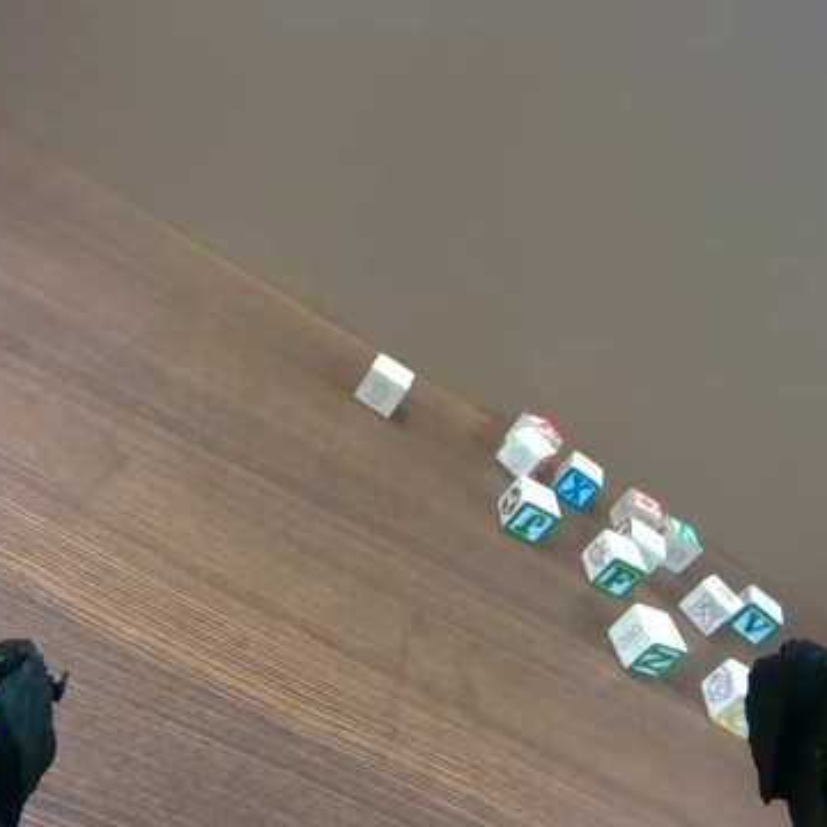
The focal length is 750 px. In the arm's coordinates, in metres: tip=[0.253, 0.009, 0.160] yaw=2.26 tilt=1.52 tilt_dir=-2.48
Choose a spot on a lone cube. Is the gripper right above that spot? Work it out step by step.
Lone cube: pixel (384, 382)
Spot straight below the gripper: below the image
Gap right in the image ≈ 0.067 m
Gap up in the image ≈ 0.410 m
Image right, in the arm's axes = (cos(yaw), sin(yaw)) = (cos(2.26), sin(2.26)) = (-0.636, 0.772)
Image up, in the arm's axes = (-sin(yaw), cos(yaw)) = (-0.772, -0.636)
Move = gap right × image right + gap up × image up = 0.067 × (-0.636, 0.772) + 0.410 × (-0.772, -0.636) = (-0.359, -0.209) m
Target = tip + move = (0.253, 0.009) + (-0.359, -0.209) = (-0.106, -0.200) m
Distance to move = √((-0.359)² + (-0.209)²) = 0.415 m
Lined up (within 0.02 m)? 0.415 ≥ 0.02, so no
